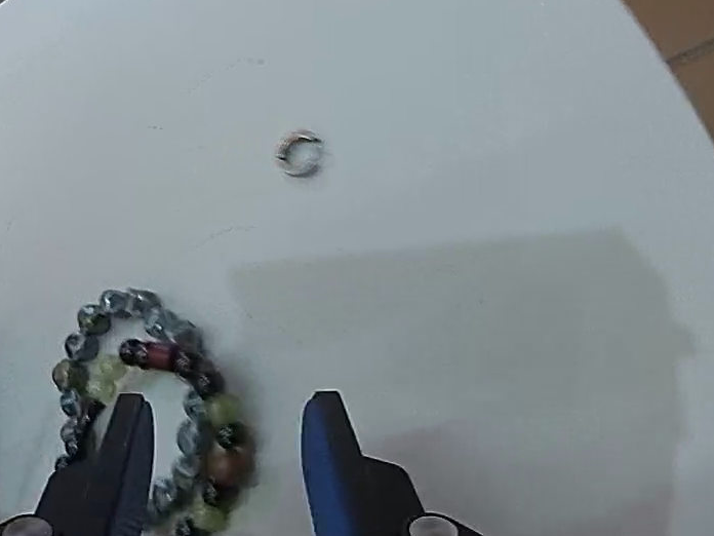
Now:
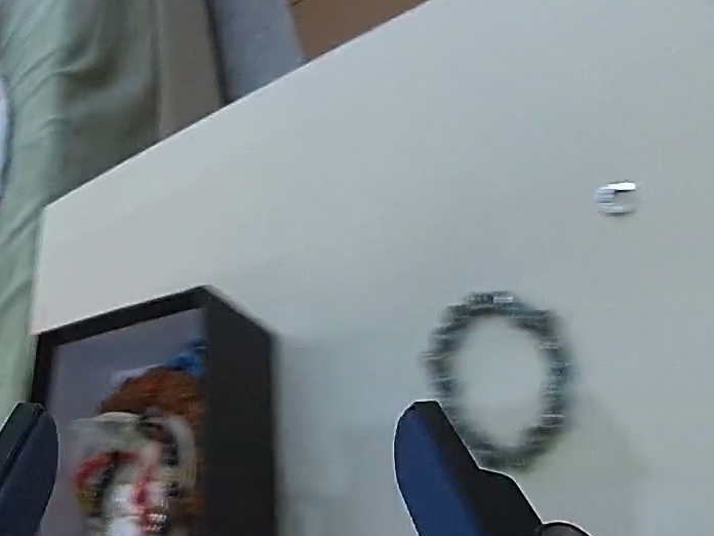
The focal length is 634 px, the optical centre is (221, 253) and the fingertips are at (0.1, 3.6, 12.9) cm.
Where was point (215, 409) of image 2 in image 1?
out of view
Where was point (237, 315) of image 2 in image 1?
out of view
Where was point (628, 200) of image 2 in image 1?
[313, 154]
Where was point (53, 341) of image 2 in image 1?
out of view
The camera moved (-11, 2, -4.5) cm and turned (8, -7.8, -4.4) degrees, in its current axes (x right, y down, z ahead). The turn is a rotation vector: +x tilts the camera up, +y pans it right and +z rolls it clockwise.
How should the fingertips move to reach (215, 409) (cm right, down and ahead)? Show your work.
Same point in image 1: out of view, so can't triangulate
Estimated depth ≈ 23.2 cm
Right of the camera = (x - centre x) · depth / focal length = (215 - 221) · 23.2 / 634 = -0.2 cm
Down from the camera = (y - centre y) · depth / focal length = (409 - 253) · 23.2 / 634 = 5.7 cm
Offset = (right, down, depth) - fingertips = (-0.2, 5.7, 23.2) - (0.1, 3.6, 12.9) = (-0.3, 2.1, 10.3) cm
Between the fingers? no
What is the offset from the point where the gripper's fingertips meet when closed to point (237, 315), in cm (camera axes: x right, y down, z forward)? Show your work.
Same point in image 1: out of view, so can't triangulate
Estimated depth ≈ 26.6 cm
Right of the camera = (x - centre x) · depth / focal length = (237 - 221) · 26.6 / 634 = 0.7 cm
Down from the camera = (y - centre y) · depth / focal length = (315 - 253) · 26.6 / 634 = 2.6 cm
Offset = (right, down, depth) - fingertips = (0.7, 2.6, 26.6) - (0.1, 3.6, 12.9) = (0.6, -1.0, 13.7) cm
Between the fingers? no
